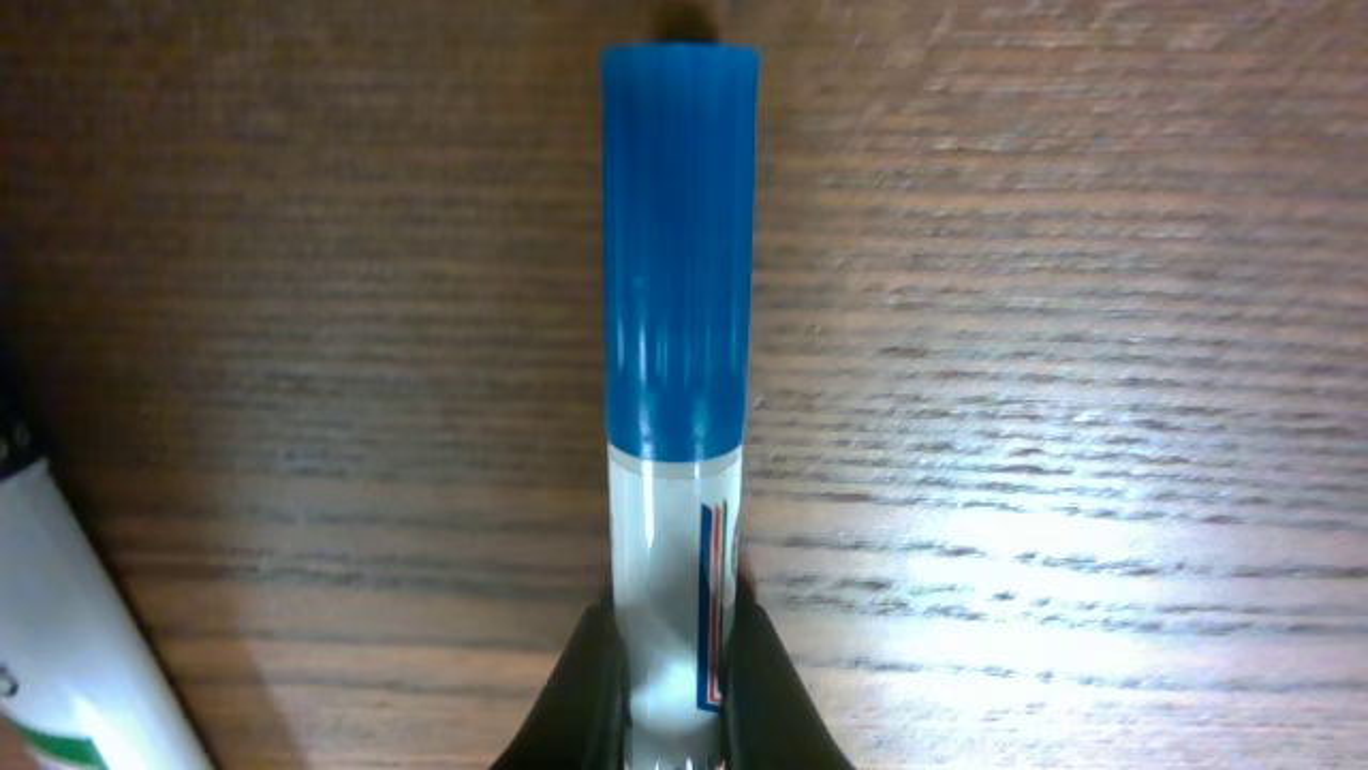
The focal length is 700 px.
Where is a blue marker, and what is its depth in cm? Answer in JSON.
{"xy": [680, 86], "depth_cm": 6.0}
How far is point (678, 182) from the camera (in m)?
0.06
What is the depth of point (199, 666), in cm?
10.2
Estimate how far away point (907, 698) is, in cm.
10.2
